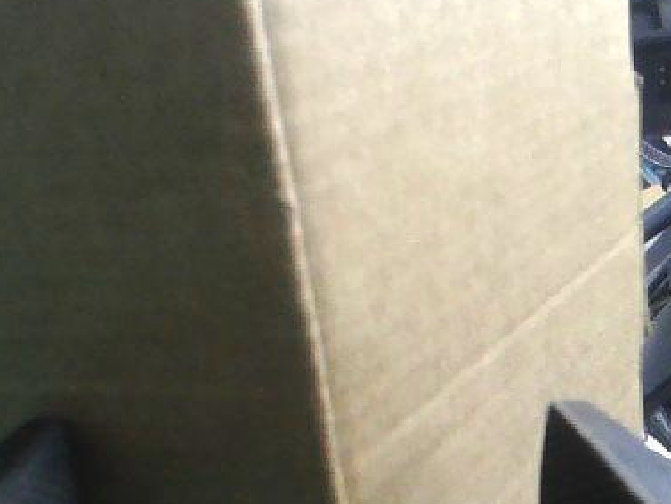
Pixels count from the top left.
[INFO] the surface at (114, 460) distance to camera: 12 cm.
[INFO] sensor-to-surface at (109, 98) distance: 10 cm.
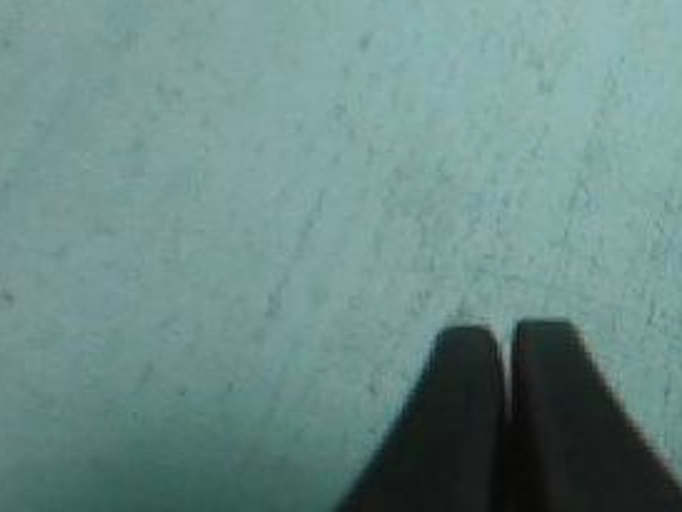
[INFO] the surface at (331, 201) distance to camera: 31 cm.
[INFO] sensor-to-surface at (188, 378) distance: 28 cm.
